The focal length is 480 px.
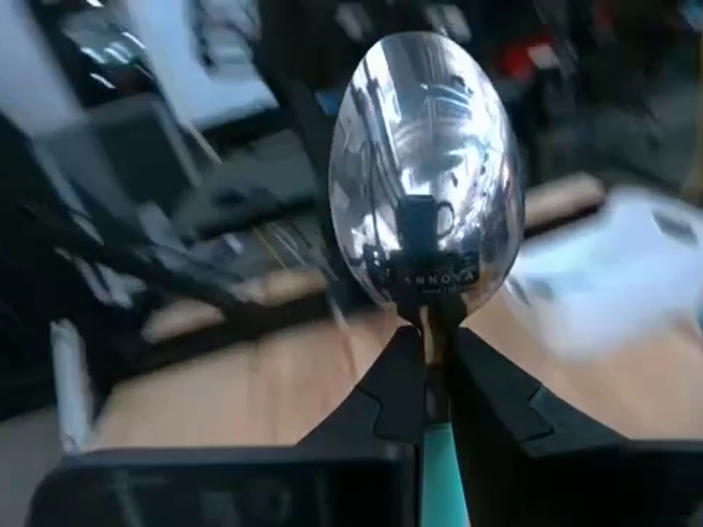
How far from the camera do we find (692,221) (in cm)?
44.5

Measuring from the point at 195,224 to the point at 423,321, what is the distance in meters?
0.954

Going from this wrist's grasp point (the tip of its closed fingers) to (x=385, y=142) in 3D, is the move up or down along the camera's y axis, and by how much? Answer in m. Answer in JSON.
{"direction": "up", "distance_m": 0.042}

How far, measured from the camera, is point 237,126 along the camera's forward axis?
304.4cm

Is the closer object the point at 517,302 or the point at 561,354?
the point at 561,354

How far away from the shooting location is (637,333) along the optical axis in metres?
0.441

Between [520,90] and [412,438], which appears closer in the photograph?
[412,438]

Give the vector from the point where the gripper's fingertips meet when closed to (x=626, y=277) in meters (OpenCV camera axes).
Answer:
(0.227, -0.006, 0.299)

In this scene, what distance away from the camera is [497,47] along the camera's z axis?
2432mm

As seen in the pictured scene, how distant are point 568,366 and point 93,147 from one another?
1.803m

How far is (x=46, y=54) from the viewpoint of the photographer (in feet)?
9.928

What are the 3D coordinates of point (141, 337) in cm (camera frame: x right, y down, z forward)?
(-30.0, 10.6, 71.0)

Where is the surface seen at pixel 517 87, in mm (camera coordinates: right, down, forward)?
(799, -847, 2211)

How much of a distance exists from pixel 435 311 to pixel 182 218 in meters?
1.019

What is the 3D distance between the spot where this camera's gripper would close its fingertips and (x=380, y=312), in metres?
0.512

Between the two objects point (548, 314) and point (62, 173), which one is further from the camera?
point (62, 173)

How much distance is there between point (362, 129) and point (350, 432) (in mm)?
59

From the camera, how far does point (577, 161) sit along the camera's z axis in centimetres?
302.7

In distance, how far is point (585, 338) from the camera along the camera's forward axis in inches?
16.95

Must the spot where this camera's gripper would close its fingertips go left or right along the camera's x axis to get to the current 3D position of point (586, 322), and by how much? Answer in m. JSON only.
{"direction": "right", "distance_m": 0.197}

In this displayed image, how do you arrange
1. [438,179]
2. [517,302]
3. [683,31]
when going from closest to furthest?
[438,179] < [517,302] < [683,31]

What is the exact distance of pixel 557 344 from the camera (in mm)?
439

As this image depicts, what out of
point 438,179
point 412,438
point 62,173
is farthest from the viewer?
point 62,173

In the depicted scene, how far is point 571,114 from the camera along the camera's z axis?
3017 millimetres

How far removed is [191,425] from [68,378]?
0.563 feet

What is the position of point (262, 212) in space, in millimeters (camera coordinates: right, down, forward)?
(-177, -103, 985)
